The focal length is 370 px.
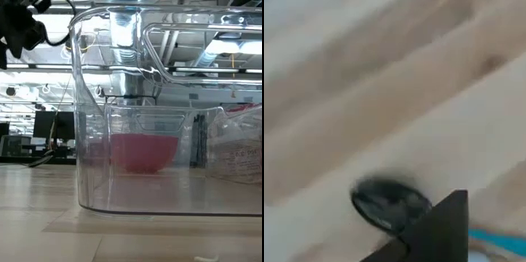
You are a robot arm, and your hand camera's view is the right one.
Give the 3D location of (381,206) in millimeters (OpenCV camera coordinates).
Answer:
(-9, 56, 286)

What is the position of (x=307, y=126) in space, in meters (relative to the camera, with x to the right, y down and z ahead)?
(-0.055, -0.003, 0.263)

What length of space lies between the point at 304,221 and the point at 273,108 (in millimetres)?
86

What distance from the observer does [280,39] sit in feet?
0.793

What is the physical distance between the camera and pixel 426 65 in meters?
0.264

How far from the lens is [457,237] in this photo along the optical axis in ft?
0.262

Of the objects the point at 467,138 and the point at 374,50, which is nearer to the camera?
the point at 374,50

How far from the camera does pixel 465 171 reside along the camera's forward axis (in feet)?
0.989

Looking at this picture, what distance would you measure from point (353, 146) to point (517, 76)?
13.6 cm

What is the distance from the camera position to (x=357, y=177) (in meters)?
0.283

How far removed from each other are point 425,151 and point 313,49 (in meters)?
0.106

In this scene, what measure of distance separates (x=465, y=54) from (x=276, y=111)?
131 millimetres

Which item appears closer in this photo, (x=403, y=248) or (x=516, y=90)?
(x=403, y=248)

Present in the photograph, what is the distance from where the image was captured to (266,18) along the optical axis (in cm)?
23.7

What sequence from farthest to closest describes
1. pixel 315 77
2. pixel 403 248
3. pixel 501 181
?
pixel 501 181 > pixel 315 77 > pixel 403 248

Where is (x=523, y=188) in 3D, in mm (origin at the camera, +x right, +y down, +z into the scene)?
(117, 53, 321)

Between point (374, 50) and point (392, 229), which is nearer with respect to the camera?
point (374, 50)

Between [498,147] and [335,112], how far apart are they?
132 millimetres

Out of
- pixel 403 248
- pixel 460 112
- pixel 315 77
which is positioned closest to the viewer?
pixel 403 248

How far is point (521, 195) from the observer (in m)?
0.324

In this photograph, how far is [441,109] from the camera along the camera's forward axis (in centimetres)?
27.8

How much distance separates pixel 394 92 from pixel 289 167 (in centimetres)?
8.6

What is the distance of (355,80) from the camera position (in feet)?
0.847
